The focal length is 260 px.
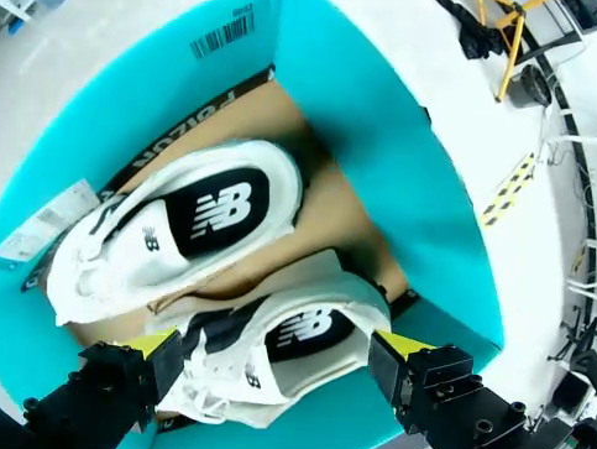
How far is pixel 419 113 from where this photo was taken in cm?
10.5

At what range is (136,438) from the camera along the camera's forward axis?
20.0 centimetres

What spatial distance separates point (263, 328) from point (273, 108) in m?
0.20

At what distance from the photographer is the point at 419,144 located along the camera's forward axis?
12.0 centimetres

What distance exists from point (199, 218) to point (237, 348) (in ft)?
0.34

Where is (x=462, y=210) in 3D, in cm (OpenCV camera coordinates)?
(8.7, -0.8, 11.9)

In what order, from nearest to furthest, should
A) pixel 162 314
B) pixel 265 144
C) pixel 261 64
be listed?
pixel 265 144
pixel 261 64
pixel 162 314

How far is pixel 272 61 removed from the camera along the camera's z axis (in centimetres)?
19.3

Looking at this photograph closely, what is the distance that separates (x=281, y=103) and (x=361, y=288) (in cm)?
18.4

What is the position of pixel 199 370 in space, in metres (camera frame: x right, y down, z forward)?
(-0.074, 0.111, 0.167)

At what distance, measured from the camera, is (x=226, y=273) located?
0.815ft

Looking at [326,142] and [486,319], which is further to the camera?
[326,142]

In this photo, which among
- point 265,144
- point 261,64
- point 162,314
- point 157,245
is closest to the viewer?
point 265,144

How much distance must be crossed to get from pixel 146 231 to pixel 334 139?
0.537 ft

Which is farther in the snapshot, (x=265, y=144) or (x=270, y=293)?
(x=270, y=293)

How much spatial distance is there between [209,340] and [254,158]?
0.14 metres

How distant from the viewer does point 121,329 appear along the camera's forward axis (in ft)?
0.78

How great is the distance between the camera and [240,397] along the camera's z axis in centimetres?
16.0

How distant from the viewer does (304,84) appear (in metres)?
0.19

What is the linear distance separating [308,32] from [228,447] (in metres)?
0.34

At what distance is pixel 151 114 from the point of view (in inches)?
6.05

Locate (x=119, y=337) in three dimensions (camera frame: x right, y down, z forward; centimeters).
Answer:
(-21.3, 13.3, 23.8)
